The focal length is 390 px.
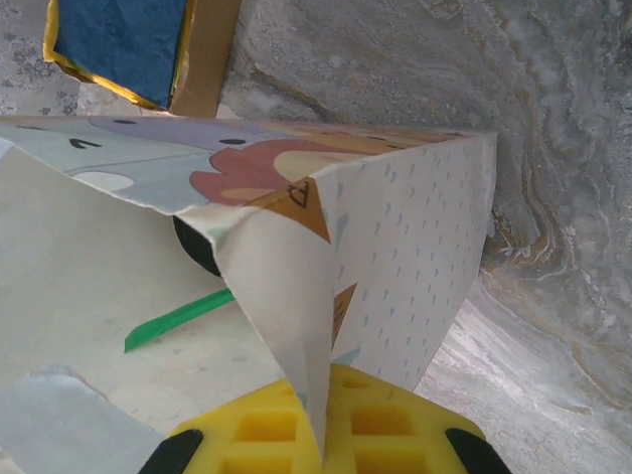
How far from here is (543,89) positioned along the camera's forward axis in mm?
261

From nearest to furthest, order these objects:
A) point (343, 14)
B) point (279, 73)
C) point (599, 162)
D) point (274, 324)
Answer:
point (274, 324)
point (599, 162)
point (343, 14)
point (279, 73)

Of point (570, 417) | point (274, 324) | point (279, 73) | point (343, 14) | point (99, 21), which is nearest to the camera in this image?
point (274, 324)

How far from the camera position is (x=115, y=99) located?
1.590 ft

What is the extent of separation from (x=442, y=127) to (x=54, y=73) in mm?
529

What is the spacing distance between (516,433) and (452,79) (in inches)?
10.93

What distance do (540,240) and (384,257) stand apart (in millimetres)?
195

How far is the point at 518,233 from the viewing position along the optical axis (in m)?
0.283

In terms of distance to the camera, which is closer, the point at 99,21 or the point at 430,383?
the point at 430,383

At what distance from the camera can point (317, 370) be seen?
0.242 ft

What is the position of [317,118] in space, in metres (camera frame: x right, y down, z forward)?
(0.001, -0.106, 0.349)

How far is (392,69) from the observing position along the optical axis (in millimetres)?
309

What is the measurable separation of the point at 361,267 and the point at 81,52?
0.444 meters

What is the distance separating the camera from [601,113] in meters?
0.247

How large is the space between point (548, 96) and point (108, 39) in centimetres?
39.6

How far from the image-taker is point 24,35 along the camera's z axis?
48.8 cm

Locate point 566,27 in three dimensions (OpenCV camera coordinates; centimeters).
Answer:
(16.1, -13.5, 25.0)

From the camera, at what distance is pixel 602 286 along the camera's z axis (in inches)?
10.29

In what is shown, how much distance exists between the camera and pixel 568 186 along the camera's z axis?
26.3cm

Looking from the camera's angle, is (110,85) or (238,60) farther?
(110,85)

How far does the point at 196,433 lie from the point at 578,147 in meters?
0.288

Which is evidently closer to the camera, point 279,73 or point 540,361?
point 540,361

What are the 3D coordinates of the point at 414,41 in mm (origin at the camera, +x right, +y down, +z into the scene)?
(75, -149, 298)
